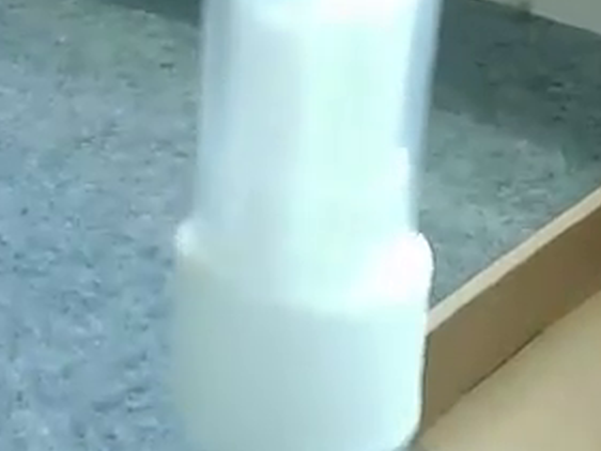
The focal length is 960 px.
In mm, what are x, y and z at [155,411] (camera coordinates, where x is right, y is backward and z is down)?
(-43, -286, 56)

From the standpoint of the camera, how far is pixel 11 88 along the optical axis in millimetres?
439

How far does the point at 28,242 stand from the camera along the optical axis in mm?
351

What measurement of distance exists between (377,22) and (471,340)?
0.21 metres

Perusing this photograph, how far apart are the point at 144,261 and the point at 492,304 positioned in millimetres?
130

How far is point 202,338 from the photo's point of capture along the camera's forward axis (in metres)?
0.09

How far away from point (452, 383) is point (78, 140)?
204 millimetres

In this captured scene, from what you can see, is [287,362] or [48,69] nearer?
[287,362]

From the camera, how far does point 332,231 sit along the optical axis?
0.266ft

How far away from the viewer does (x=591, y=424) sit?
0.28m

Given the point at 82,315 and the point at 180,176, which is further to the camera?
the point at 180,176

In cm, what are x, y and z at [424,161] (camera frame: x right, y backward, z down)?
(5.0, -39.3, -2.6)

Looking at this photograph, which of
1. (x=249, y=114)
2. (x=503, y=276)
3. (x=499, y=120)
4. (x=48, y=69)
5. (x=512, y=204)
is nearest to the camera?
(x=249, y=114)

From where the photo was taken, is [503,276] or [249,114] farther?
[503,276]

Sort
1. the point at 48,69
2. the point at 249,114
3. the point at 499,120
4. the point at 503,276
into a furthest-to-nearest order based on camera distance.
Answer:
the point at 48,69 → the point at 499,120 → the point at 503,276 → the point at 249,114

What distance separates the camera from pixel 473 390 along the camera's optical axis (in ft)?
0.95

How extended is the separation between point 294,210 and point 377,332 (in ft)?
0.04

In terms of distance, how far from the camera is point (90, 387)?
295mm

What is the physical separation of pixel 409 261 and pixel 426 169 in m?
0.30

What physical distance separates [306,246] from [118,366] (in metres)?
0.23

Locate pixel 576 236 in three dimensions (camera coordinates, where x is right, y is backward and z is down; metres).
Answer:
(0.085, -0.295, 0.003)

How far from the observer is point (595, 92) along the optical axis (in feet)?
1.43

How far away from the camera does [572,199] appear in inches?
14.60
